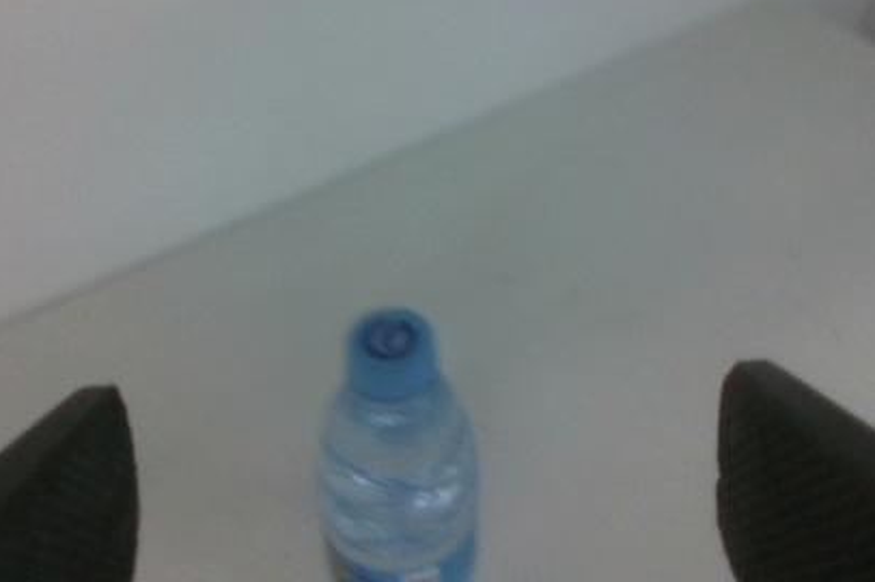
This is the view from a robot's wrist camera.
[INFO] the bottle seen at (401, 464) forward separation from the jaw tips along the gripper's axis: 18 cm
